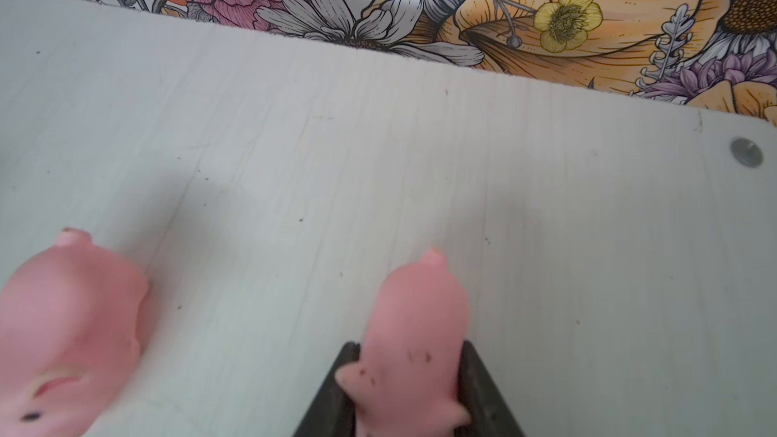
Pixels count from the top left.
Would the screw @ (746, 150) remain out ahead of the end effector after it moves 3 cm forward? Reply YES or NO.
YES.
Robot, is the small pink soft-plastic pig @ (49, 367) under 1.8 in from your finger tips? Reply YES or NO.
NO.
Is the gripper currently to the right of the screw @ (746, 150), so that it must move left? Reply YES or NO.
NO.
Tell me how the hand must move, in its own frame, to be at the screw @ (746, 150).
14.5 cm to the right, 3.6 cm up, 6.3 cm forward.
